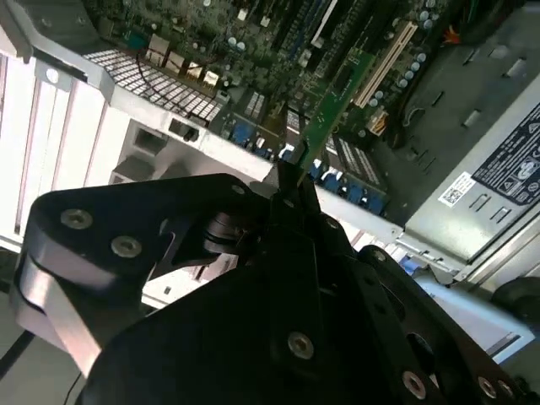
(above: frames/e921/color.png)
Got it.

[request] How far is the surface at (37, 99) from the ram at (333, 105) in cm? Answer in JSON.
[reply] {"answer_cm": 38.9}
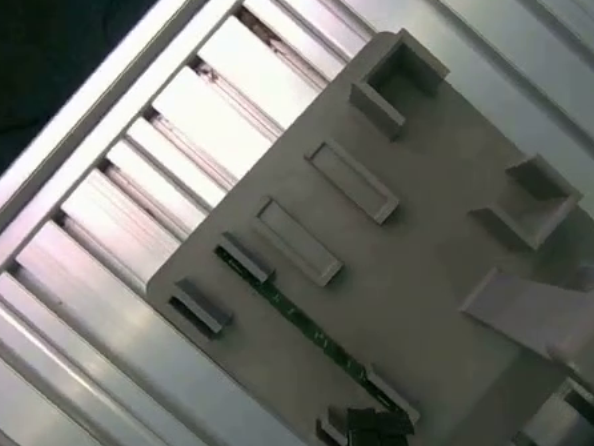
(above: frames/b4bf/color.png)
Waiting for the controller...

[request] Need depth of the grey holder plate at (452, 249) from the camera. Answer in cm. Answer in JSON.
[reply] {"answer_cm": 29.5}
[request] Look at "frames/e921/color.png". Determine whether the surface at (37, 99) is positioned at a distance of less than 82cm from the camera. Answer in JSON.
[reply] {"answer": true}
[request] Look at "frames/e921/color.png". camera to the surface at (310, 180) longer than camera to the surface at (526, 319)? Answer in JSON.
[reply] {"answer": false}
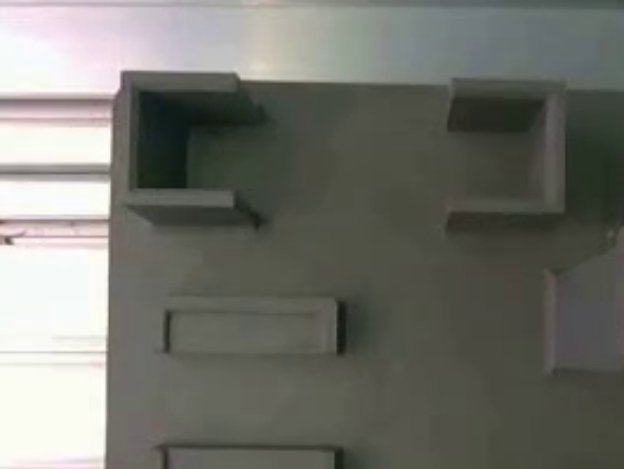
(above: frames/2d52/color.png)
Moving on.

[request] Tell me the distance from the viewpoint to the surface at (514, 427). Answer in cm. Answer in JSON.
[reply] {"answer_cm": 29.0}
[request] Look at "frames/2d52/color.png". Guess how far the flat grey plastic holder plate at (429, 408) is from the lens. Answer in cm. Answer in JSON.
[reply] {"answer_cm": 29.3}
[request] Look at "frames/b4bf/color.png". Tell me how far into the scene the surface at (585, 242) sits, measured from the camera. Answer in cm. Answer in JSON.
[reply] {"answer_cm": 29.1}
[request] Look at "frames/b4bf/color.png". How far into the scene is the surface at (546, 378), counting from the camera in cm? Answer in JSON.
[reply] {"answer_cm": 29.3}
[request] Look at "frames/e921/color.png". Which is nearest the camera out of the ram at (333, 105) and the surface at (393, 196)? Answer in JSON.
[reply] {"answer": "ram at (333, 105)"}
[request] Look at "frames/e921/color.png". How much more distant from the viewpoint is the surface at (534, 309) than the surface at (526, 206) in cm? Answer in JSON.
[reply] {"answer_cm": 22.5}
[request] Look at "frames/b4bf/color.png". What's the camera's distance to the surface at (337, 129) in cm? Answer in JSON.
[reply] {"answer_cm": 29.9}
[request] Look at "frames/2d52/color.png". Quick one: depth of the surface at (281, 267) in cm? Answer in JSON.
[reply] {"answer_cm": 30.3}
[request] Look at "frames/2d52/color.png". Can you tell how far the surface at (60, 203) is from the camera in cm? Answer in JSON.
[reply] {"answer_cm": 32.1}
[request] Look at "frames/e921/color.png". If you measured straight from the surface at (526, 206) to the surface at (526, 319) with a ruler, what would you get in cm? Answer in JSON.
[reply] {"answer_cm": 33.4}
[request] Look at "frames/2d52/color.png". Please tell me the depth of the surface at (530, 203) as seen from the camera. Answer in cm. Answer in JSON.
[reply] {"answer_cm": 26.0}
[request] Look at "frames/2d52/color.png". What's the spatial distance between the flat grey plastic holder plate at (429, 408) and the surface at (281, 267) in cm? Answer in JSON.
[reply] {"answer_cm": 6.6}
